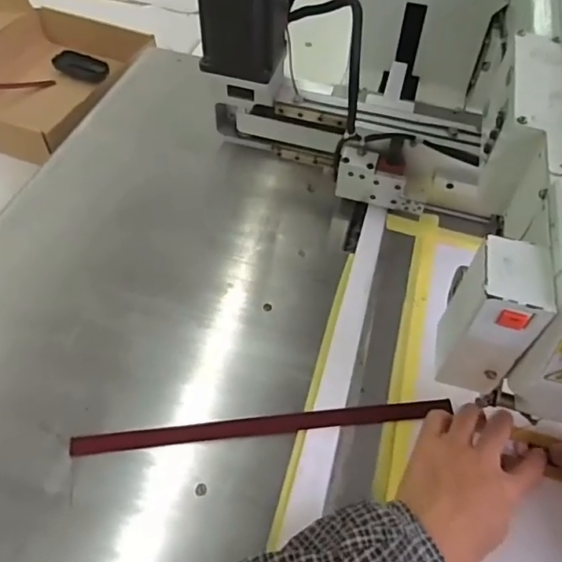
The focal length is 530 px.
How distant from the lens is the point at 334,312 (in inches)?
23.54

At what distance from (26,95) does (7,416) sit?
2.152 ft

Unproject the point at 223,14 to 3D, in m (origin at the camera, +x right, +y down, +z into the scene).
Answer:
(-0.060, -0.284, 0.522)

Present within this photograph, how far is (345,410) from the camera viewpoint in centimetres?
53.4

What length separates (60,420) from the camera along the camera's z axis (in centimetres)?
51.7

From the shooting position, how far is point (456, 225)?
0.65 m

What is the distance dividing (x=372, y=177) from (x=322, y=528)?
0.37 metres

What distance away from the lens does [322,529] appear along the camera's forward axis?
436 mm

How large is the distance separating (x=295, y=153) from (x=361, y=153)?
0.347 feet

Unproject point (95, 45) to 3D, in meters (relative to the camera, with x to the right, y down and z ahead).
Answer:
(-0.381, -0.496, 1.045)

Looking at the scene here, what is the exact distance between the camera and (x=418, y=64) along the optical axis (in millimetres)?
807

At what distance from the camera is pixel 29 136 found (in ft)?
2.64

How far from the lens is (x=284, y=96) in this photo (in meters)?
0.64

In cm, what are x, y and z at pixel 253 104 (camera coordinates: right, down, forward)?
(-3.3, -22.6, 63.7)

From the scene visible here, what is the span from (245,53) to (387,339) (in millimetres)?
346

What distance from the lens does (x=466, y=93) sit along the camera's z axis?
803mm

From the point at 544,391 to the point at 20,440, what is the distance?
0.44m

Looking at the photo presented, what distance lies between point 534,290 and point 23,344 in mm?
484
